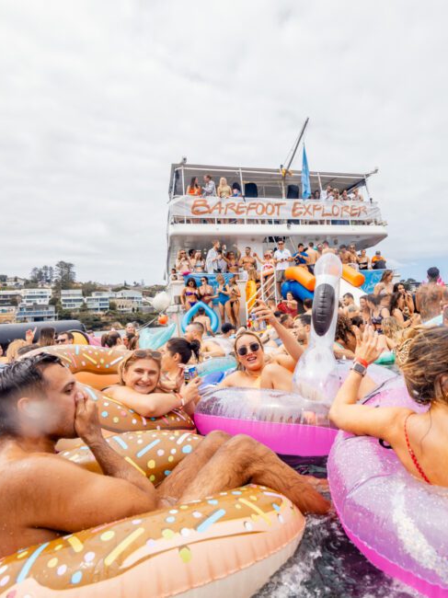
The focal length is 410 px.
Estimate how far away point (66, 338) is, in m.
6.465
